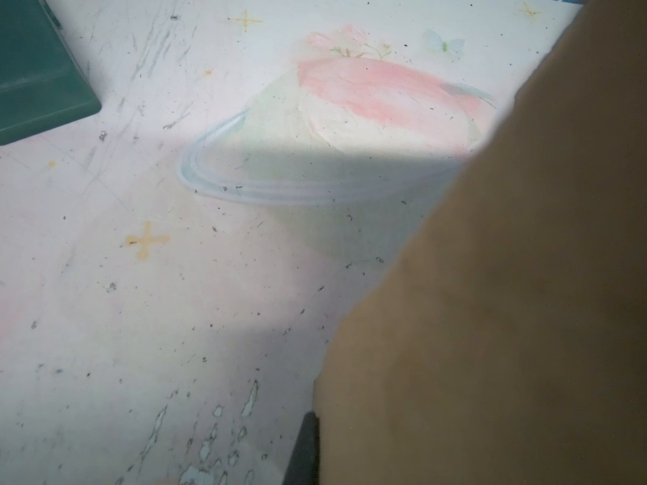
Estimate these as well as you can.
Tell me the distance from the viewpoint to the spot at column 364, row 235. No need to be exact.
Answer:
The spot at column 364, row 235 sits about 18 centimeters away.
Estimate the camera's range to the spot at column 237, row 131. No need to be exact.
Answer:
21 centimeters or so.
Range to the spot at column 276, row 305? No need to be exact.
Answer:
About 16 centimeters.
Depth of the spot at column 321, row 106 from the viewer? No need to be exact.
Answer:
The spot at column 321, row 106 sits about 23 centimeters away.
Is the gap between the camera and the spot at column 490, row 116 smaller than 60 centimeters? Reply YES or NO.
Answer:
YES.
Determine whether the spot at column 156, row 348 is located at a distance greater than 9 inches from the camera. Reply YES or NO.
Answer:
NO.
